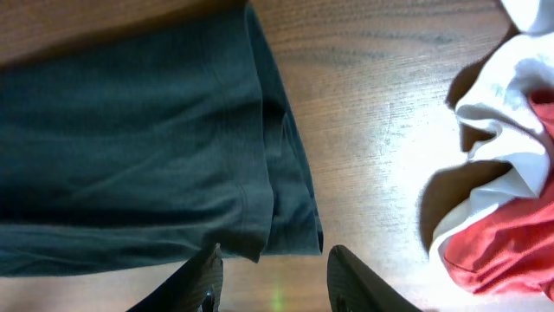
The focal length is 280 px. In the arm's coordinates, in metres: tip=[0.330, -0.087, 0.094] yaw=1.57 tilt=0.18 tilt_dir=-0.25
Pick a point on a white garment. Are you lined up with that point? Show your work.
White garment: at (493, 109)
Going straight down, the gripper lands at: (282, 120)
Offset right in the image ≈ 0.118 m
Offset up in the image ≈ 0.016 m
Image right, in the arm's axes = (cos(yaw), sin(yaw)) = (cos(1.57), sin(1.57)) = (0.001, 1.000)
Image up, in the arm's axes = (-sin(yaw), cos(yaw)) = (-1.000, 0.001)
Move = offset right × image right + offset up × image up = 0.118 × (0.001, 1.000) + 0.016 × (-1.000, 0.001) = (-0.016, 0.118) m
Goal = tip + move = (0.330, -0.087) + (-0.016, 0.118) = (0.314, 0.031) m
Length of the move = √((-0.016)² + 0.118²) = 0.119 m
Lined up (within 0.02 m)? 0.119 ≥ 0.02, so no
